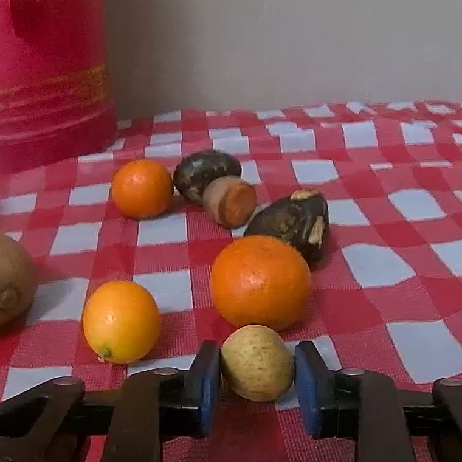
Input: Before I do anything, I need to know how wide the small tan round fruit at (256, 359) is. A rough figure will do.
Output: Roughly 22 mm
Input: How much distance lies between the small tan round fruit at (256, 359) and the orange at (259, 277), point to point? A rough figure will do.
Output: Roughly 46 mm
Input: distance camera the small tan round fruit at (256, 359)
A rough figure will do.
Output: Roughly 141 mm
